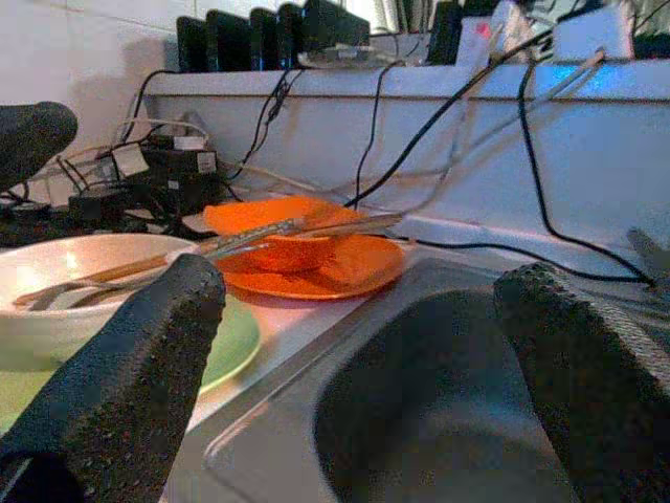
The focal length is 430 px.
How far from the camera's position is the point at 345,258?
51.2 centimetres

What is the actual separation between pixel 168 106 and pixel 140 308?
86.2 centimetres

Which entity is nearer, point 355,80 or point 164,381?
point 164,381

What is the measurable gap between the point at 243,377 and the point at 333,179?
0.399m

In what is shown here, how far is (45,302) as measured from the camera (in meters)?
0.284

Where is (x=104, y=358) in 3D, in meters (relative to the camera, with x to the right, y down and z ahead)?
(-0.034, 0.017, 0.062)

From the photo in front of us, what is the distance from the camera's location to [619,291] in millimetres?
450

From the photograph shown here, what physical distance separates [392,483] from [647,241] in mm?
336

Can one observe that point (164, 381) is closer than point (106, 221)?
Yes

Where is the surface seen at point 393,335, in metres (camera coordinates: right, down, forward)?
(0.057, 0.087, 0.401)

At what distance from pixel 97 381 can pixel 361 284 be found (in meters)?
0.393

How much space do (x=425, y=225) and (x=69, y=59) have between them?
0.664 meters

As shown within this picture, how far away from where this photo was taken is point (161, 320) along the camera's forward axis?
7.2 centimetres

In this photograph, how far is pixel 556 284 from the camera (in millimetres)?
85

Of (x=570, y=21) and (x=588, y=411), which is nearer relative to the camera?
(x=588, y=411)

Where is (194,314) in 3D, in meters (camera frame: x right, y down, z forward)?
(-0.027, 0.014, 0.082)

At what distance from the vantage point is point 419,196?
58.2 centimetres

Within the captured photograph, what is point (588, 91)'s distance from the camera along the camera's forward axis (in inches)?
17.01

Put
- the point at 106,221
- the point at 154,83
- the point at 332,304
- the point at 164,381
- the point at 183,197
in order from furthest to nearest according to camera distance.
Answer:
1. the point at 154,83
2. the point at 183,197
3. the point at 106,221
4. the point at 332,304
5. the point at 164,381

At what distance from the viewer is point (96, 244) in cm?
36.2

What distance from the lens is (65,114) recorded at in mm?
174

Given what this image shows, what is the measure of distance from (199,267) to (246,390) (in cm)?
21.6

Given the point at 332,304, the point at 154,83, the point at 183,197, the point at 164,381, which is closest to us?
the point at 164,381
